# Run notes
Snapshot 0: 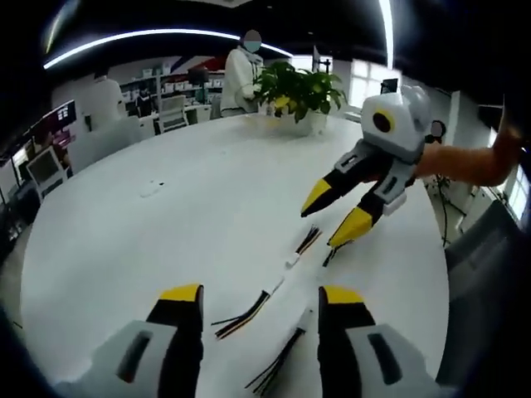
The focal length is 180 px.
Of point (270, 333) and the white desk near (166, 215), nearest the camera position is point (270, 333).
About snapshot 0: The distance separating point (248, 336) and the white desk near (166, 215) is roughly 22.6 cm.
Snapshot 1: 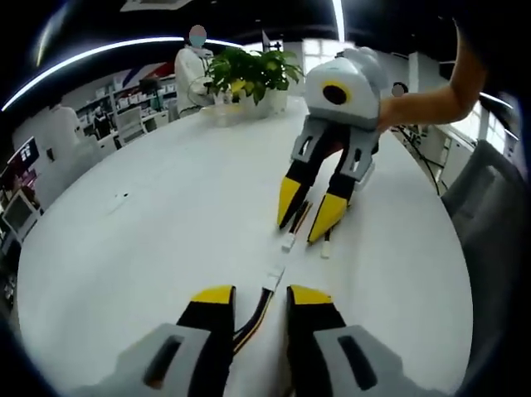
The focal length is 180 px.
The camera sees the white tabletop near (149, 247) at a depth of 17.6 cm.
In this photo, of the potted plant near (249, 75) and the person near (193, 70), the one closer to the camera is the potted plant.
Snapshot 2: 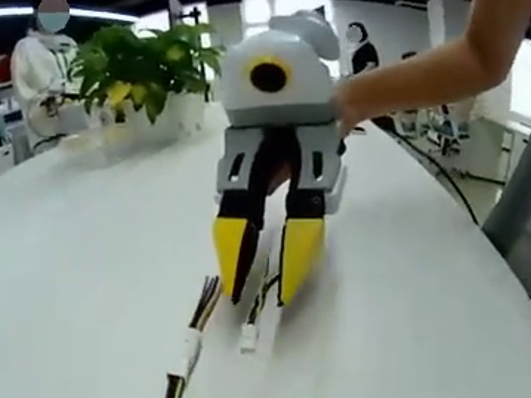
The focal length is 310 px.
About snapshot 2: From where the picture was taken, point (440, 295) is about 20.1 cm away.
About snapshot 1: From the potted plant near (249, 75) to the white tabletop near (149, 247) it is 59.7 cm.
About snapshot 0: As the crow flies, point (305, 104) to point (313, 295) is 62.3 cm.
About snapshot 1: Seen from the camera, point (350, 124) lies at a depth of 16.0 cm.
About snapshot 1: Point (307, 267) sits 15.2 cm from the camera.
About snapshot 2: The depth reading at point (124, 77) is 57.7 cm.
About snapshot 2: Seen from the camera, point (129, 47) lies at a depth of 56.8 cm.
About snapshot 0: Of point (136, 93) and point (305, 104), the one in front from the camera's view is point (305, 104).
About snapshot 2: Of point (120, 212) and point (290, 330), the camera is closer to point (290, 330).
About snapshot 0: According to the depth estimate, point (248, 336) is 13.1 cm from the camera.
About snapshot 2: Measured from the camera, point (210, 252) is 26.5 cm away.
